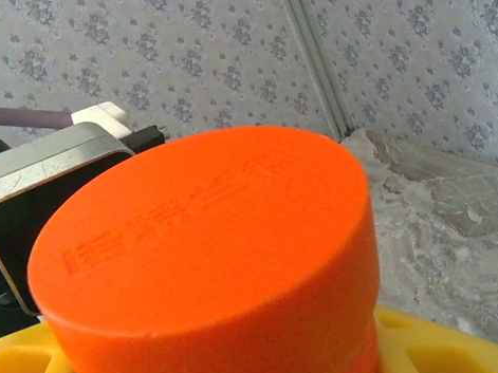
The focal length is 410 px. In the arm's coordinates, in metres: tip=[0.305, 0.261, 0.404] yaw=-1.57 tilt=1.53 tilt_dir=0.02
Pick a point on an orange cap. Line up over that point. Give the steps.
Orange cap: at (203, 280)
Going straight down, the gripper lands at: (232, 325)
Gap right in the image ≈ 0.013 m (measured in the arm's xy plane; from this camera angle, the point appears left of the landing spot)
Gap up in the image ≈ -0.029 m (measured in the arm's xy plane; from this camera angle, the point appears above the landing spot)
Image right, in the arm's axes = (cos(yaw), sin(yaw)) = (cos(-1.57), sin(-1.57)) = (0.001, -1.000)
Image up, in the arm's axes = (-sin(yaw), cos(yaw)) = (1.000, 0.001)
Move = gap right · image right + gap up · image up = 0.013 · (0.001, -1.000) + (-0.029) · (1.000, 0.001) = (-0.029, -0.013) m
Target = tip + move = (0.305, 0.261) + (-0.029, -0.013) = (0.276, 0.248) m
Length of the move = √((-0.029)² + (-0.013)²) = 0.032 m
Already lined up (within 0.02 m)? 0.032 ≥ 0.02, so no
